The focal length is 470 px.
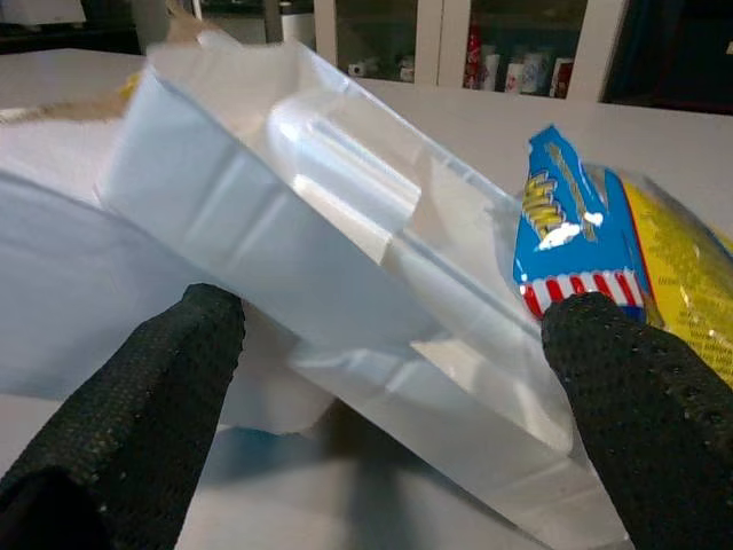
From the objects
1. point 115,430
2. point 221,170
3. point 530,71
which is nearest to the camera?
point 115,430

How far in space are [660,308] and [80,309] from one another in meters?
0.134

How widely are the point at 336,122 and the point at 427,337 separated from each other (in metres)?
0.058

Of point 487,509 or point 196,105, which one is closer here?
point 196,105

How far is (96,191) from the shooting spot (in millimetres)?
85

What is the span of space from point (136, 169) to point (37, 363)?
0.184 feet

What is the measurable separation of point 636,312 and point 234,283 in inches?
3.60

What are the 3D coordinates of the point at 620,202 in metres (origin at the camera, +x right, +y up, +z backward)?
(0.077, 0.020, -0.139)

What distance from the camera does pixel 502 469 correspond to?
108 millimetres

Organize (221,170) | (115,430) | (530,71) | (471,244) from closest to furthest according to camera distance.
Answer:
(115,430) → (221,170) → (471,244) → (530,71)

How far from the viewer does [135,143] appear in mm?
78

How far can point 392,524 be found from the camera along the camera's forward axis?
11.9 cm

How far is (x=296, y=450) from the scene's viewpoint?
13.7cm

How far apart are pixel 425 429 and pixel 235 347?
1.87 inches

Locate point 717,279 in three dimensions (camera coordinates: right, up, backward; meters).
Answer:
(0.095, -0.003, -0.123)

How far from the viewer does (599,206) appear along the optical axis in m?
0.127

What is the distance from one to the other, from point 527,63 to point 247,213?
109.7cm

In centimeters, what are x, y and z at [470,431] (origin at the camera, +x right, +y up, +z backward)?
(2.4, -3.7, -10.5)

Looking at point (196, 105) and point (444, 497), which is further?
point (444, 497)

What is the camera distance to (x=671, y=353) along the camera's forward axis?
6.9 centimetres

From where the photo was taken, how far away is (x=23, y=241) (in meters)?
0.090

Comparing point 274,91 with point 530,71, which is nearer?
point 274,91

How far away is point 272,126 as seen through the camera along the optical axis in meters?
0.103
